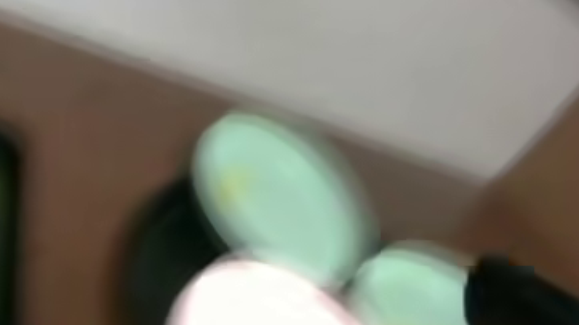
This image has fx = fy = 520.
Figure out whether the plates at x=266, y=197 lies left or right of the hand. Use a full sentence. In the photo, the plates are found to the right of the gripper.
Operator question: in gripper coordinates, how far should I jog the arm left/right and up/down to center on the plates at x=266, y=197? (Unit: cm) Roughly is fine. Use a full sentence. The gripper should go 3 cm to the right and 23 cm down.
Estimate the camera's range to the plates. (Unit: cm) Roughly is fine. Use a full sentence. Relative to the camera, the plates sit at a depth of 50 cm.
